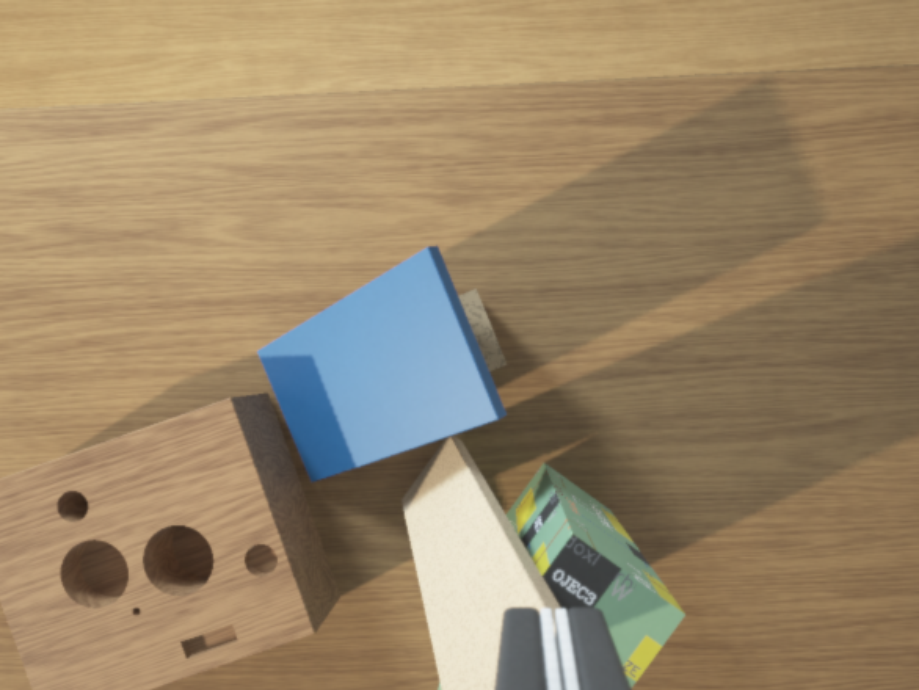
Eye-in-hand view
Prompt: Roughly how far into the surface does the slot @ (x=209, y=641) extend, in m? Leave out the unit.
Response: 0.005

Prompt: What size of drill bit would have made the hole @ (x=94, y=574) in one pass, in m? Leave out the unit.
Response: 0.037

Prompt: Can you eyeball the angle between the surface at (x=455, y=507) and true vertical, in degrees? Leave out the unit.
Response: 17

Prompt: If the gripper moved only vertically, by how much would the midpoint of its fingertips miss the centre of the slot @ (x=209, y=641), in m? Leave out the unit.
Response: 0.198

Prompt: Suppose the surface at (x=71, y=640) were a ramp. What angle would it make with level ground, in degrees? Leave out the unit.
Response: 0

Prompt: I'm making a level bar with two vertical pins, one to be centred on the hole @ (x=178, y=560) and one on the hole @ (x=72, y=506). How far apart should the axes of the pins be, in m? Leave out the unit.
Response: 0.064

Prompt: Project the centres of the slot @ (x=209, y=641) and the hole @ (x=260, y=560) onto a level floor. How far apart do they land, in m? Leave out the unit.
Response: 0.053

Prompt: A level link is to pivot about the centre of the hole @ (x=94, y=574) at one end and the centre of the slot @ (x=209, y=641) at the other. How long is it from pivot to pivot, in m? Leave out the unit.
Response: 0.072

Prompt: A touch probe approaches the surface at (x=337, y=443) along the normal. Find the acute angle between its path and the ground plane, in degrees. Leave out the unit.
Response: 55

